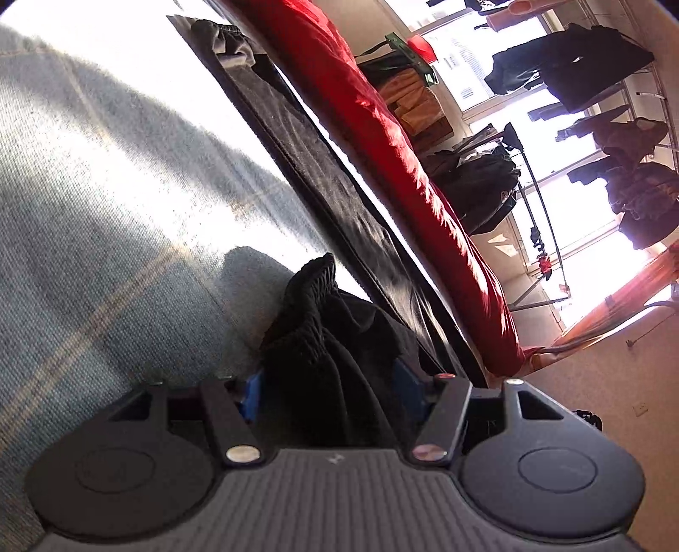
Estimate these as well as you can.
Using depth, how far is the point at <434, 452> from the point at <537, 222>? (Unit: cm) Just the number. 282.9
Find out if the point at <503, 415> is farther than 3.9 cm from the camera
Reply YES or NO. YES
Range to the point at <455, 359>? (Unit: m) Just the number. 0.530
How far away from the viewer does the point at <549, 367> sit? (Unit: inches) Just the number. 68.4
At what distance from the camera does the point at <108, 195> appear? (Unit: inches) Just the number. 4.3
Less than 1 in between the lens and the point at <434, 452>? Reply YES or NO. NO
